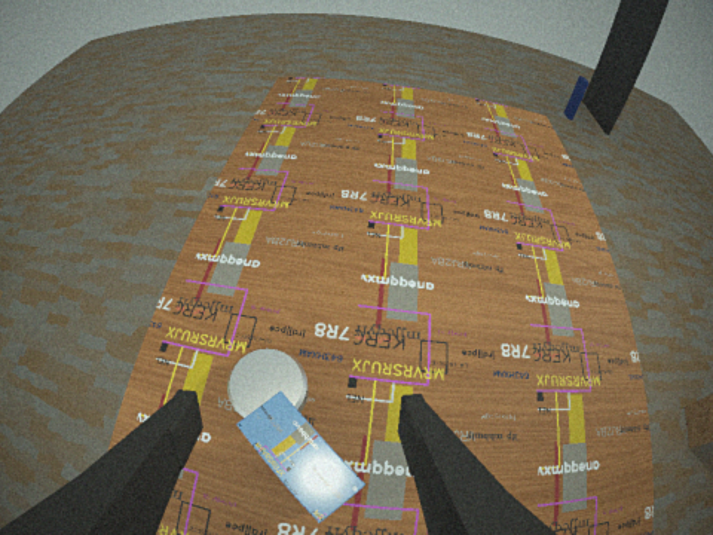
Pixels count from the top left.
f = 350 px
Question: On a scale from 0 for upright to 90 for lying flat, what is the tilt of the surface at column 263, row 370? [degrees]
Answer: Around 90°

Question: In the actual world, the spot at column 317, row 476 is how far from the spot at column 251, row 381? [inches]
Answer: Around 7 inches

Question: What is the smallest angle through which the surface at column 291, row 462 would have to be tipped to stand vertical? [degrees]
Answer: Around 90°

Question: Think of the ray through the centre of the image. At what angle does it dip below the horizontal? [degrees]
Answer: Around 55°

